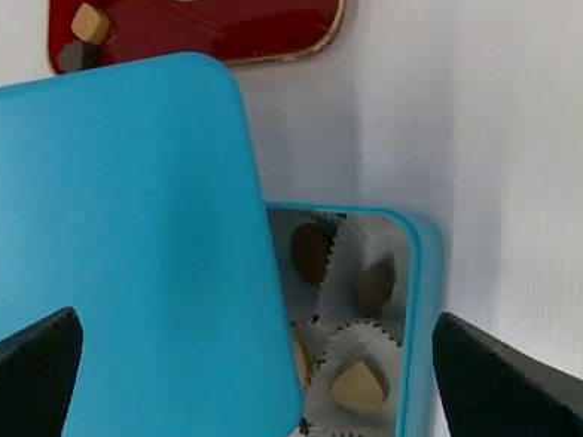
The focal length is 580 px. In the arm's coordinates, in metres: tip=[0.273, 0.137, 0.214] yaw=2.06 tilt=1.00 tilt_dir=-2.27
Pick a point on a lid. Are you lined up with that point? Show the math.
Lid: at (95, 192)
Going straight down, the gripper lands at: (409, 303)
Error right in the picture: about -0.100 m
Error up in the picture: about 0.045 m
Picture right, in the arm's axes = (cos(yaw), sin(yaw)) = (cos(2.06), sin(2.06)) = (-0.470, 0.883)
Picture up, in the arm's axes = (-sin(yaw), cos(yaw)) = (-0.883, -0.470)
Move = error right * picture right + error up * picture up = -0.100 * (-0.470, 0.883) + 0.045 * (-0.883, -0.470) = (0.007, -0.109) m
Target = tip + move = (0.273, 0.137) + (0.007, -0.109) = (0.280, 0.028) m
Distance to move = sqrt(0.007^2 + (-0.109)^2) = 0.109 m
Lined up (within 0.02 m)? 0.109 >= 0.02, so no
